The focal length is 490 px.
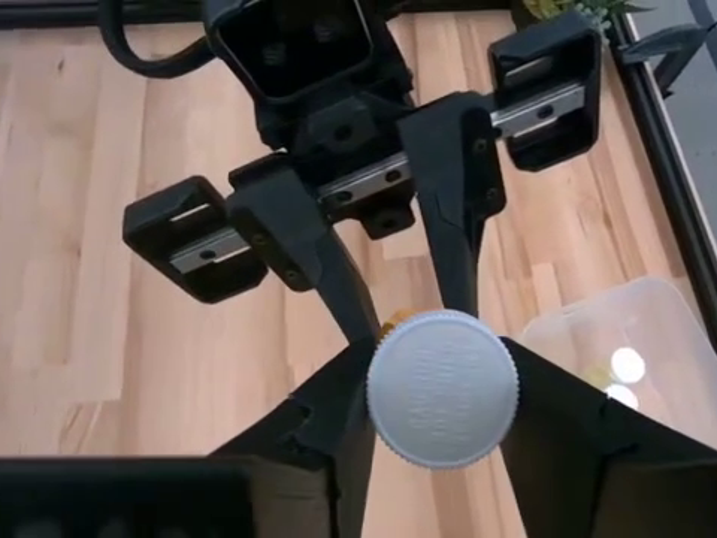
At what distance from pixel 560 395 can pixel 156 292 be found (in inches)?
16.91

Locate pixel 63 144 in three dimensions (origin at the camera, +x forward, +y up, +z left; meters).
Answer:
(0.505, 0.124, 0.293)

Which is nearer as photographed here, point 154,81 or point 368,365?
point 368,365

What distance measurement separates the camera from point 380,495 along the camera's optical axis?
384mm

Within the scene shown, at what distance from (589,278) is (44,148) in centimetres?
55.0

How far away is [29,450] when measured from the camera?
1.313 feet

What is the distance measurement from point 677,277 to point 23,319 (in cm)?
60.1

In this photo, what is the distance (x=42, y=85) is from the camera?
20.90 inches

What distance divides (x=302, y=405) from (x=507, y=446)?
1.72 inches

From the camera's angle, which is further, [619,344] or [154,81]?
[154,81]

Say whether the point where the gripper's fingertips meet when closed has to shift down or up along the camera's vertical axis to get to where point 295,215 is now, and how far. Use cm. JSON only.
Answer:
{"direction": "up", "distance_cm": 3.6}

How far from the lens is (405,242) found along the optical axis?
1.519 feet

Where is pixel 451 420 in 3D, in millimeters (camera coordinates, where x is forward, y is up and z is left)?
(80, -25, -16)

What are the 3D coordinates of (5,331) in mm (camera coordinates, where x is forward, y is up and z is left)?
(436, -53, 301)

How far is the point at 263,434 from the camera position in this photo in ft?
0.211

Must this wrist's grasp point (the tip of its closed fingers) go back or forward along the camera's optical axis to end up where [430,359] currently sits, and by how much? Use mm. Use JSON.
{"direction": "back", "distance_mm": 27}

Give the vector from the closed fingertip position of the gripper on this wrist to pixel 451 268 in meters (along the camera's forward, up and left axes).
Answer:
(0.030, 0.019, -0.008)

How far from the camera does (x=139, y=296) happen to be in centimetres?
44.6

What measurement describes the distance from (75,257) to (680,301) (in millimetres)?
519

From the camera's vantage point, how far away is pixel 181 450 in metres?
0.398

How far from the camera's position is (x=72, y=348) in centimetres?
43.0

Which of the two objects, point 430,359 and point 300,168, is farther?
point 300,168

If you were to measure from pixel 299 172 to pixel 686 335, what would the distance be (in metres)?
0.353

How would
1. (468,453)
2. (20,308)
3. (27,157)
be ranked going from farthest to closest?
(27,157) → (20,308) → (468,453)

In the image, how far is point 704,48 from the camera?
1.683 metres

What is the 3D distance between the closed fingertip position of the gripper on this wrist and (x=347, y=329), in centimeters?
4.3

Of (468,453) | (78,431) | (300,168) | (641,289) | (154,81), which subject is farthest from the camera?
(154,81)
